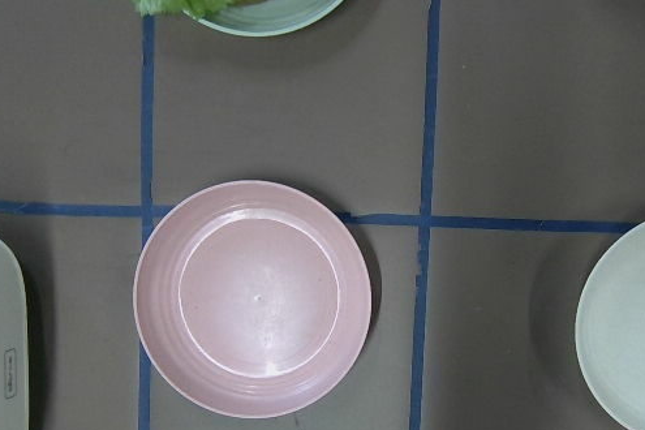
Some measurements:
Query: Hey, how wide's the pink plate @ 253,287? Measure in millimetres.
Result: 200 mm or so.
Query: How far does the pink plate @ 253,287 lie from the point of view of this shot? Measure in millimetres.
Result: That's 529 mm.
